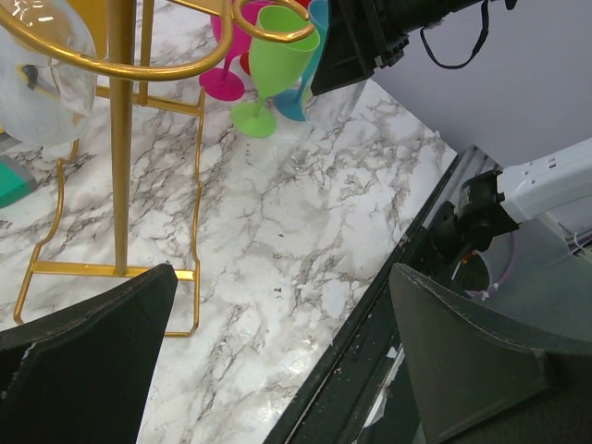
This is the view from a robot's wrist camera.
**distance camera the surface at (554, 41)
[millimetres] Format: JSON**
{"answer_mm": 604}

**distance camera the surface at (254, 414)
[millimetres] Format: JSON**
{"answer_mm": 381}

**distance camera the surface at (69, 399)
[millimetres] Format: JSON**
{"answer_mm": 80}

